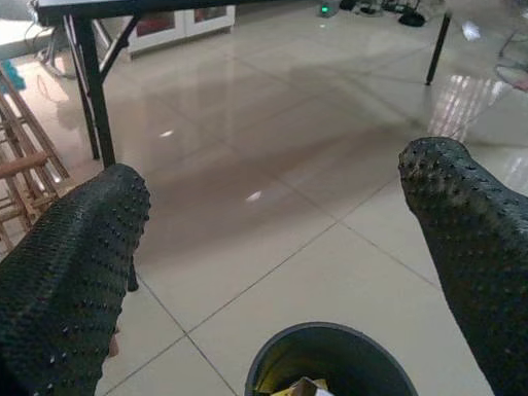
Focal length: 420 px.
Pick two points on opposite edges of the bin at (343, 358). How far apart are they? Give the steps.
Actual span ~ 22.1 cm
Edges: (253, 358), (395, 358)
Span in pixels = 395 - 253 = 142 px
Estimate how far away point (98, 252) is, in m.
0.072
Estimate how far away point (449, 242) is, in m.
0.080
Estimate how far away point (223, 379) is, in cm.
86.8
